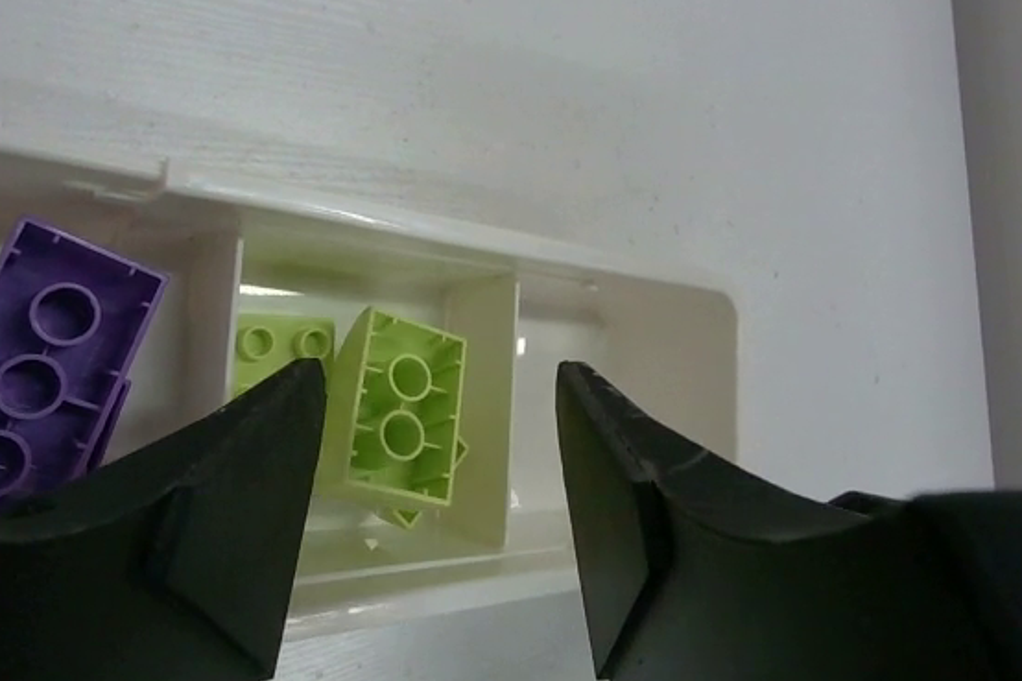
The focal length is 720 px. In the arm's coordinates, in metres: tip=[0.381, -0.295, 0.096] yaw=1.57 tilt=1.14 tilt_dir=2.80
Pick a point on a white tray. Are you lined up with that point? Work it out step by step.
White tray: at (624, 294)
Spot straight below the gripper: (360, 381)
Error right in the image ~ 0.107 m
Error up in the image ~ 0.031 m
Image right, in the arm's axes = (cos(yaw), sin(yaw)) = (cos(1.57), sin(1.57)) = (0.001, 1.000)
Image up, in the arm's axes = (-sin(yaw), cos(yaw)) = (-1.000, 0.001)
Move = error right * image right + error up * image up = 0.107 * (0.001, 1.000) + 0.031 * (-1.000, 0.001) = (-0.031, 0.107) m
Goal = tip + move = (0.381, -0.295) + (-0.031, 0.107) = (0.350, -0.188) m
Length of the move = sqrt((-0.031)**2 + 0.107**2) = 0.111 m
Lined up (within 0.02 m)? 0.111 >= 0.02, so no
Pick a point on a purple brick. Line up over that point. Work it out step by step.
Purple brick: at (35, 366)
Spot straight below the gripper: (360, 381)
Error right in the image ~ -0.071 m
Error up in the image ~ 0.002 m
Image right, in the arm's axes = (cos(yaw), sin(yaw)) = (cos(1.57), sin(1.57)) = (0.001, 1.000)
Image up, in the arm's axes = (-sin(yaw), cos(yaw)) = (-1.000, 0.001)
Move = error right * image right + error up * image up = -0.071 * (0.001, 1.000) + 0.002 * (-1.000, 0.001) = (-0.002, -0.071) m
Goal = tip + move = (0.381, -0.295) + (-0.002, -0.071) = (0.379, -0.366) m
Length of the move = sqrt((-0.002)**2 + (-0.071)**2) = 0.071 m
Lined up to begin with (within 0.02 m)? 0.071 >= 0.02, so no
